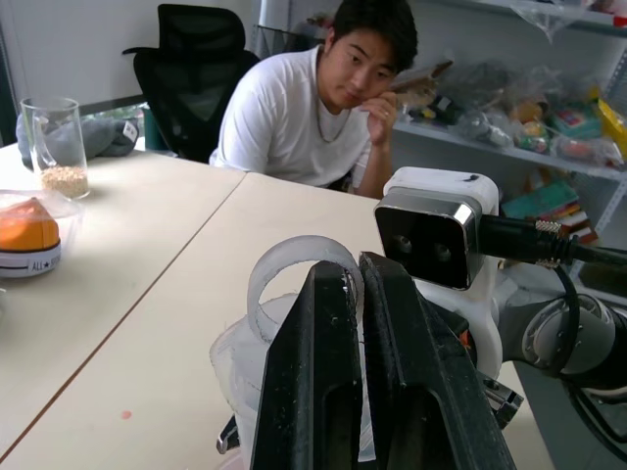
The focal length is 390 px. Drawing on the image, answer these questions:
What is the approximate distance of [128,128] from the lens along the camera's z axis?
0.68m

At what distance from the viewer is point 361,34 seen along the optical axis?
0.83 metres

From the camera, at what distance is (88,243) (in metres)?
0.45

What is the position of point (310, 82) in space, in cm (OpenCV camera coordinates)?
(-0.7, -36.2, 91.9)

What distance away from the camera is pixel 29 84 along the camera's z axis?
2.932ft

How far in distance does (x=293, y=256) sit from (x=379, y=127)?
2.917 ft

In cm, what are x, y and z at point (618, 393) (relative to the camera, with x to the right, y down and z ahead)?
(21.3, 11.1, 26.6)

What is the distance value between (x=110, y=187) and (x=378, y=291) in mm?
587

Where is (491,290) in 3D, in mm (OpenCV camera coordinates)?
(81, 25, 174)

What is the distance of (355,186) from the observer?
112.9cm

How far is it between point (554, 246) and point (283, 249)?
0.331 ft

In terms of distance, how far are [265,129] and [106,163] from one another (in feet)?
1.24

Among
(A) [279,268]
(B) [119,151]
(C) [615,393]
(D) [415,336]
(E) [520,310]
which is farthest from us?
(B) [119,151]

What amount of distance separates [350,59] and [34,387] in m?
0.82

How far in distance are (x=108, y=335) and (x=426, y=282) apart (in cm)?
29.0

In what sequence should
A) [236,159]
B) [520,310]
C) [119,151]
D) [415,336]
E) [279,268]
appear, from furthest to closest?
[236,159], [119,151], [520,310], [279,268], [415,336]

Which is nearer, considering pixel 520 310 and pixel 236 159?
pixel 520 310

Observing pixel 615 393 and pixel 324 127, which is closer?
pixel 615 393

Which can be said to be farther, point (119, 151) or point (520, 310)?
point (119, 151)

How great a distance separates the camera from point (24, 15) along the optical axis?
855 mm

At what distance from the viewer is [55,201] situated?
386 mm

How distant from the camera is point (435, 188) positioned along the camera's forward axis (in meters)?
0.15

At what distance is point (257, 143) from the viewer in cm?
91.7
